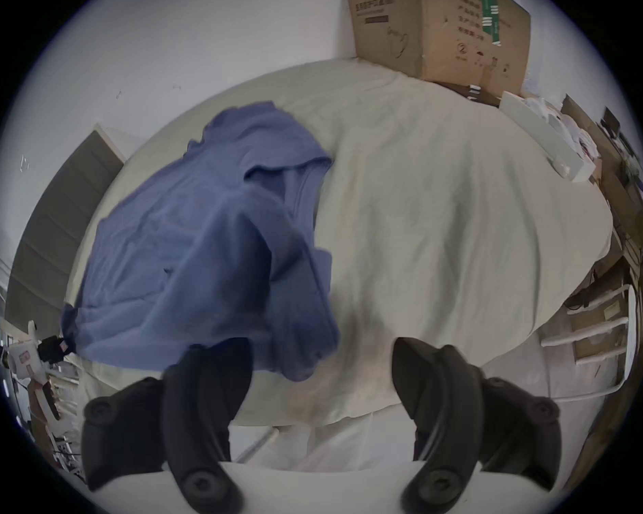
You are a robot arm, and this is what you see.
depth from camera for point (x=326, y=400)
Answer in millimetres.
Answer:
108 millimetres
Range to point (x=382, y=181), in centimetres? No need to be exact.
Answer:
17 centimetres
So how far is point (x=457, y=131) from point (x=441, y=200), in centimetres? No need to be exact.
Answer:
17 centimetres
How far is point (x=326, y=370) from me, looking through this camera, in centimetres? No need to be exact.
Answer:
12 centimetres
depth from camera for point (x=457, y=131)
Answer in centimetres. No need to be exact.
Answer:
21 centimetres
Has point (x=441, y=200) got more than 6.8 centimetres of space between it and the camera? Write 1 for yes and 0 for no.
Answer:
1
